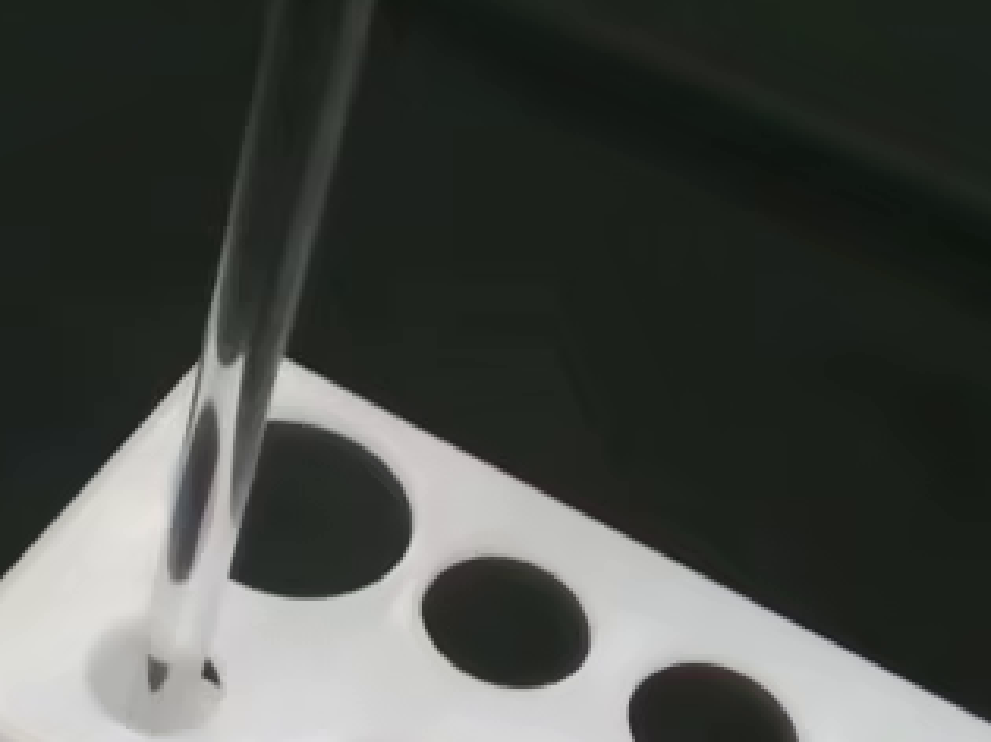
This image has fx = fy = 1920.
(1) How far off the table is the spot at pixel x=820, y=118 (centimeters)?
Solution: 0.0 centimeters
